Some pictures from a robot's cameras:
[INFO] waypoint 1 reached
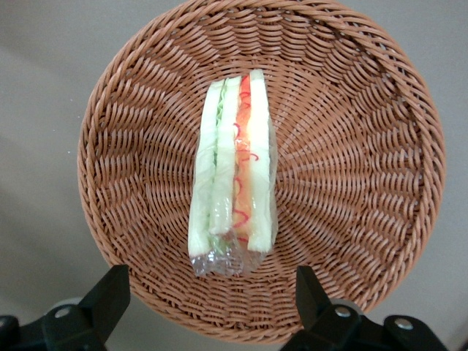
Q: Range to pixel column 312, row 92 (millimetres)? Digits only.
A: 248
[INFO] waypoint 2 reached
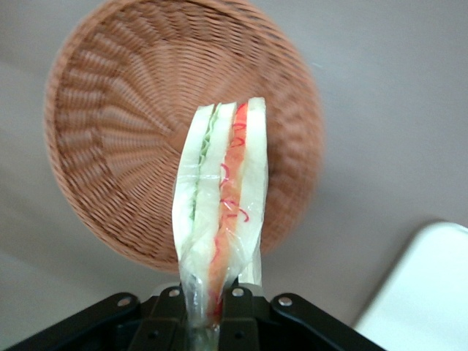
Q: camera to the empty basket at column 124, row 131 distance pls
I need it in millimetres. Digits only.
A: 338
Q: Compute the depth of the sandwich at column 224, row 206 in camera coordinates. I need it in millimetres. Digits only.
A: 140
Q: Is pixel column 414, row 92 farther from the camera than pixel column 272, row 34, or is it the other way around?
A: pixel column 414, row 92
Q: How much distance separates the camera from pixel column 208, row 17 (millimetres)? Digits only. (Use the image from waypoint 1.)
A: 208
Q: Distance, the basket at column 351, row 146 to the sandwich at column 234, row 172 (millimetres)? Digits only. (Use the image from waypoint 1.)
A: 134
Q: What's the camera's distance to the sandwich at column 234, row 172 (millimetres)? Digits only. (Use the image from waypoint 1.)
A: 176
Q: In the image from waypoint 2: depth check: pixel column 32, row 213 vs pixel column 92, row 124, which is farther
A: pixel column 32, row 213
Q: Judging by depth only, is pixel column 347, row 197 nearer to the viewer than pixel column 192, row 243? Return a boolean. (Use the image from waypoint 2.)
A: false
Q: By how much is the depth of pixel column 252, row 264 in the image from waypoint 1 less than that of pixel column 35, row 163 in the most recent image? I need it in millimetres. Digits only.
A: 212
